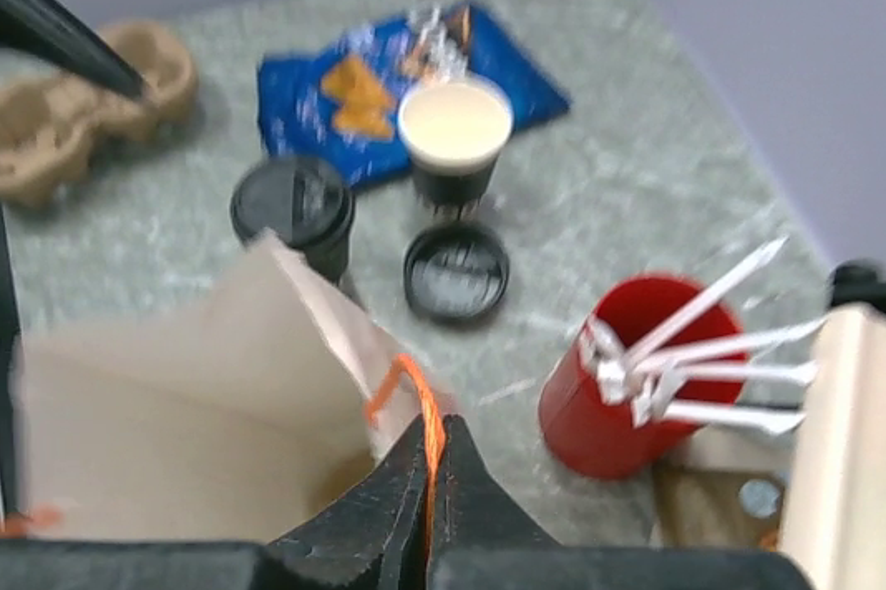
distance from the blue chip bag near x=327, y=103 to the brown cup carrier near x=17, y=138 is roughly 280 mm
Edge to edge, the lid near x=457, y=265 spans 92 mm.
